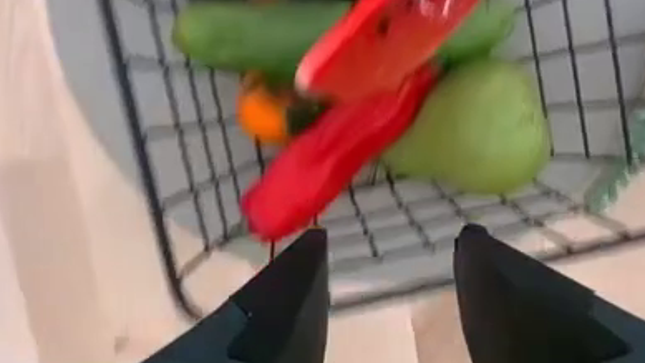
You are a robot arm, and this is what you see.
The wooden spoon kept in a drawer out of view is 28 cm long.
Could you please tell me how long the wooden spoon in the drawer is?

28 cm

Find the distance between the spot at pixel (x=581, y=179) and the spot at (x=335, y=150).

176 millimetres.

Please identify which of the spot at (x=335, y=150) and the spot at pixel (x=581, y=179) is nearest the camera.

The spot at (x=335, y=150).

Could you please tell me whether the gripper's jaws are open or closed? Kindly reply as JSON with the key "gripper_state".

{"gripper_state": "open"}

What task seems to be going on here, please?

Picking or placing produce

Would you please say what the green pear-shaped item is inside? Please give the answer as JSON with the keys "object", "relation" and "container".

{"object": "green pear-shaped item", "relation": "in", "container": "wire basket"}

